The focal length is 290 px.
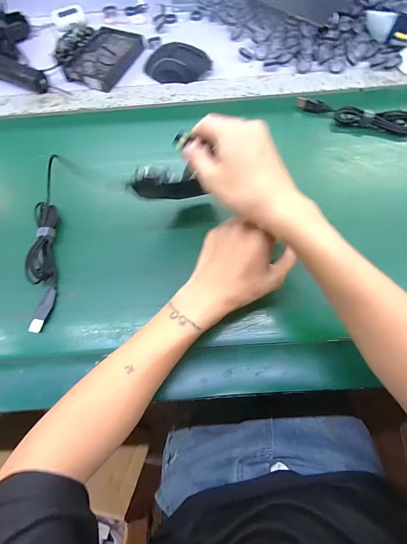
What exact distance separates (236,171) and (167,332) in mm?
163

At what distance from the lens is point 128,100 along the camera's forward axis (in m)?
0.49

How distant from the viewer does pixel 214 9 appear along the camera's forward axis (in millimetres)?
563

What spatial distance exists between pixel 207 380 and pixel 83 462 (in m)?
0.13

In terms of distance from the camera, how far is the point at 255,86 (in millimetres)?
488

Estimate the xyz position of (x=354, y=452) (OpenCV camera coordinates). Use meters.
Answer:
(0.217, 0.258, 0.417)

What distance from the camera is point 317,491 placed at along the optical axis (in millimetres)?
344

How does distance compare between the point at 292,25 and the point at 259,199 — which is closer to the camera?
the point at 259,199

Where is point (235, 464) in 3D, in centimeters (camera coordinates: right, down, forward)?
(4.3, 26.3, 39.8)

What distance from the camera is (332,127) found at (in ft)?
1.49

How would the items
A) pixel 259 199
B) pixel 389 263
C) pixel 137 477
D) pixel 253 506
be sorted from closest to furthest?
pixel 259 199 → pixel 253 506 → pixel 389 263 → pixel 137 477

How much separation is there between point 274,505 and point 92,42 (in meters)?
0.77

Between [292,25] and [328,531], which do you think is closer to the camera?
[328,531]

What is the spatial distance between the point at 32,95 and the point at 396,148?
0.59 metres

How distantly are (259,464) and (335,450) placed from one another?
114 millimetres

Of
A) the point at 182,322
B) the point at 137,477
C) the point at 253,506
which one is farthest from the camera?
the point at 137,477

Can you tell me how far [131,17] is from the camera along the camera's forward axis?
580 mm

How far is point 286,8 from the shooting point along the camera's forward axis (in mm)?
527

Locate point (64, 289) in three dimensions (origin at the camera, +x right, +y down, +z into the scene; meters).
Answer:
(-0.173, 0.022, 0.362)

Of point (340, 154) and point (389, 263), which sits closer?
point (340, 154)

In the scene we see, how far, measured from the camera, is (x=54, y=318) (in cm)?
34.8

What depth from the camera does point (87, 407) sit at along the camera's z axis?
0.858 ft

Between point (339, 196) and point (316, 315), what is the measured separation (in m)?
0.23
